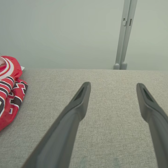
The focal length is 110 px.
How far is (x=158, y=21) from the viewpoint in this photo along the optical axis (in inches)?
20.95

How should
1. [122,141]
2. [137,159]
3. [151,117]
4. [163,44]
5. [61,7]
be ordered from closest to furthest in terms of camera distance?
[151,117] → [137,159] → [122,141] → [61,7] → [163,44]

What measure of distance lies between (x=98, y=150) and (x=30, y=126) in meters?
0.118

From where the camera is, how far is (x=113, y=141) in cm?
17.8

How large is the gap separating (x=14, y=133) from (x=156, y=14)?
72.5 cm

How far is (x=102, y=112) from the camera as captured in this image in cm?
22.5

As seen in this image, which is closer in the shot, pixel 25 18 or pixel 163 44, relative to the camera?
pixel 25 18

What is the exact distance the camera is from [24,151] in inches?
7.09

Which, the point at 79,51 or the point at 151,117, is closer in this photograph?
the point at 151,117

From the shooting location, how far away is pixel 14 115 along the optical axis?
0.730ft

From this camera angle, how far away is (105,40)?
0.592 metres

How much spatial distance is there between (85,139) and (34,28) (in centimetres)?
55.8

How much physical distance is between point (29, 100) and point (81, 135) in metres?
0.134

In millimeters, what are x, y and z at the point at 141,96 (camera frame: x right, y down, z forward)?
(42, 10, 79)

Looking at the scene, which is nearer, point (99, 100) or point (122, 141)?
point (122, 141)

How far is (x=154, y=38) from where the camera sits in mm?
585

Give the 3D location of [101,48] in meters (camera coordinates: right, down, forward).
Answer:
(0.095, -0.195, 0.620)

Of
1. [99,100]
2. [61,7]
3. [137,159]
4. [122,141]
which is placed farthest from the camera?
[61,7]

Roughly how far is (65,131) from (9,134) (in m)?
0.178

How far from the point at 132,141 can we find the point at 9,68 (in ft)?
1.014

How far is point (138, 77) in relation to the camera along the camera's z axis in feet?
1.089

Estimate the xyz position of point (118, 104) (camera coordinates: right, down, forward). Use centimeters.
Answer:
(7.4, 4.3, 23.9)

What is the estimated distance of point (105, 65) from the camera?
68.3cm
